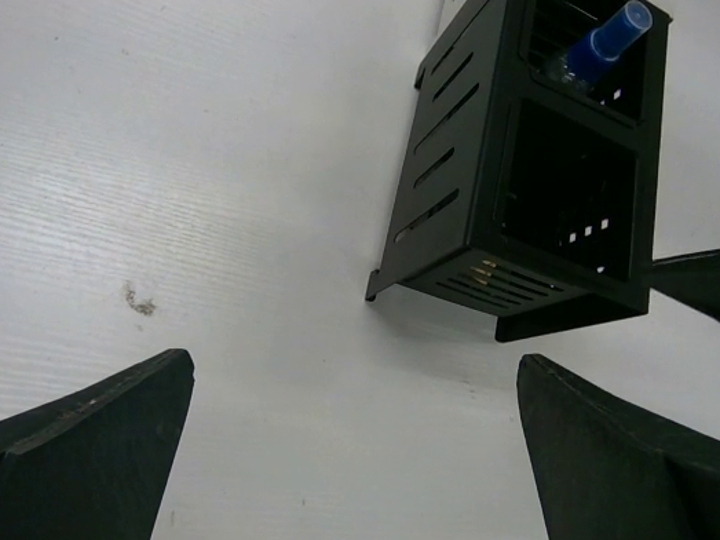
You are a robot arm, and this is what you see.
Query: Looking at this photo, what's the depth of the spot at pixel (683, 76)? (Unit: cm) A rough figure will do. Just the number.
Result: 51
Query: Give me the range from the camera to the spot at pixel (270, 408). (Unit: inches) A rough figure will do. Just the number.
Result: 12
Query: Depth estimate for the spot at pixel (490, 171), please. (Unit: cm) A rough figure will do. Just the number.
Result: 25
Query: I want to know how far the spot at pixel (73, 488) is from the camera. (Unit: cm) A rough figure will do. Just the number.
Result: 9
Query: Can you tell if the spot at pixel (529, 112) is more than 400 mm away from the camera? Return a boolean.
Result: False
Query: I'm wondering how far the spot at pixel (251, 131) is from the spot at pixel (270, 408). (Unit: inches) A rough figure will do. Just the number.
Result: 7
